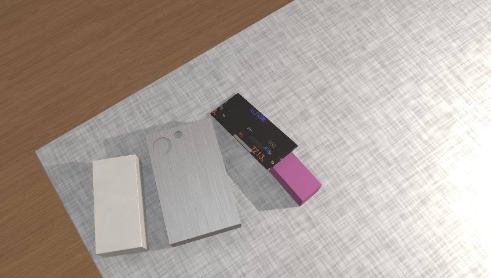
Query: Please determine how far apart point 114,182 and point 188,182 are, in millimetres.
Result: 125 mm
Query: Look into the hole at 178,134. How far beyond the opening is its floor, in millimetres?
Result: 5 mm
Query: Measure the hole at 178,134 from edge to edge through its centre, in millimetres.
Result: 14 mm
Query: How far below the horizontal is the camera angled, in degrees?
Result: 70°
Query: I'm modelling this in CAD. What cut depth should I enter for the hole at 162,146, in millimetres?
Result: 3 mm
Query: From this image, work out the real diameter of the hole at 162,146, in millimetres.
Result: 34 mm
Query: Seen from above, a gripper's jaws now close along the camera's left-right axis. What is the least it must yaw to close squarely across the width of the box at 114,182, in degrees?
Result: 8°
